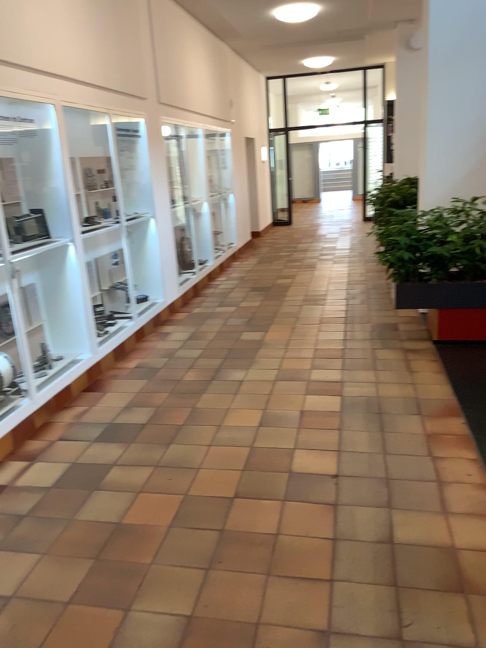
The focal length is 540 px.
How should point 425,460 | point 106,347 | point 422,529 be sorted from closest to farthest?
point 422,529 < point 425,460 < point 106,347

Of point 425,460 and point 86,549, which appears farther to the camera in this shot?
point 425,460

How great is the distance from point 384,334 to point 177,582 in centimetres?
323

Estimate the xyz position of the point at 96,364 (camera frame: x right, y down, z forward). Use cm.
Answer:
(-125, 41, 461)

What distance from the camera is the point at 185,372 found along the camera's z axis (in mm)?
4422

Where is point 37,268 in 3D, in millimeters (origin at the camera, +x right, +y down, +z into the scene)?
(-1641, -391, 4332)

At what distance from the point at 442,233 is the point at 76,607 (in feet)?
12.3

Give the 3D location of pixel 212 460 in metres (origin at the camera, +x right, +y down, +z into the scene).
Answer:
(-0.17, 0.82, 3.06)

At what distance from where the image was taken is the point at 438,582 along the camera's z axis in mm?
2094

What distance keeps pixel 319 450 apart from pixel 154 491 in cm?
95

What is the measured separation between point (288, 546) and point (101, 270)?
3228 mm

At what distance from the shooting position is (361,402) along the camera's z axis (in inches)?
143

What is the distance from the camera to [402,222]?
4.65 meters

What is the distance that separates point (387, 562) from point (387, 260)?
3017mm

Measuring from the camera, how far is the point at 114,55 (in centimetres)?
469

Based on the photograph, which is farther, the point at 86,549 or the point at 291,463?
the point at 291,463

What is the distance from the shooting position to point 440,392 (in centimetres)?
374

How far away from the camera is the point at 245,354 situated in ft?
15.4

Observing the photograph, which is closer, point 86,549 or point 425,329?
point 86,549

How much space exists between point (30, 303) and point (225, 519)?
2466mm

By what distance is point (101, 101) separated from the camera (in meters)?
4.46

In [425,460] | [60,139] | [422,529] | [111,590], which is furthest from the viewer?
[60,139]

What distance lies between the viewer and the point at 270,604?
204cm
